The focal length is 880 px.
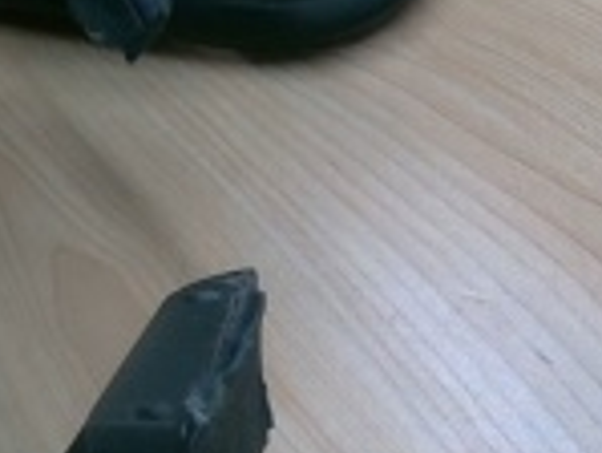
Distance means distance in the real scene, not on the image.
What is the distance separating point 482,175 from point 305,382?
0.081 m

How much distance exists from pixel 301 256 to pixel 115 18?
3.23 inches

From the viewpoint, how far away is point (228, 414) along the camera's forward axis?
0.079 metres

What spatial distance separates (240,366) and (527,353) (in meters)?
0.146

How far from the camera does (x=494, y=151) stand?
0.258 m

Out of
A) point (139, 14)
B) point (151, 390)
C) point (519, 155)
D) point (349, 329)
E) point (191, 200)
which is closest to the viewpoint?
point (151, 390)

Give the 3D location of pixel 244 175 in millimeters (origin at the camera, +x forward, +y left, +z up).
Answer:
(279, 17, 15)

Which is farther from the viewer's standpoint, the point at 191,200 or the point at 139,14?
the point at 191,200

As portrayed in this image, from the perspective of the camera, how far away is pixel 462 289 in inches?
9.11

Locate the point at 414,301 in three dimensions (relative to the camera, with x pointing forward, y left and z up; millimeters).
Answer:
(233, -31, -20)

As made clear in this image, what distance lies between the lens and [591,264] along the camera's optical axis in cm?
22.6

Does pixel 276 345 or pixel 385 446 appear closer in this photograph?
pixel 385 446

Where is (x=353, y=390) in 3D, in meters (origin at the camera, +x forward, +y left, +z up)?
(0.221, -0.014, -0.042)

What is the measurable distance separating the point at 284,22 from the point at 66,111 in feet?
0.276

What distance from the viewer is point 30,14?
0.358 meters

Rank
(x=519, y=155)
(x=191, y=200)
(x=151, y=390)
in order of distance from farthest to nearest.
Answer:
(x=191, y=200) > (x=519, y=155) > (x=151, y=390)

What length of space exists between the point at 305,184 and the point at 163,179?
48 mm

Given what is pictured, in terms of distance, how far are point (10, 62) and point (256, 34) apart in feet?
0.339

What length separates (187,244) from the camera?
0.266 meters

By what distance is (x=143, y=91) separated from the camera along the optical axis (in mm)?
316

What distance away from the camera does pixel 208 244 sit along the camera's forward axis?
0.868 feet

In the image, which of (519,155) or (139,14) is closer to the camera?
(139,14)

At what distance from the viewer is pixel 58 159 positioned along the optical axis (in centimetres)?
30.5
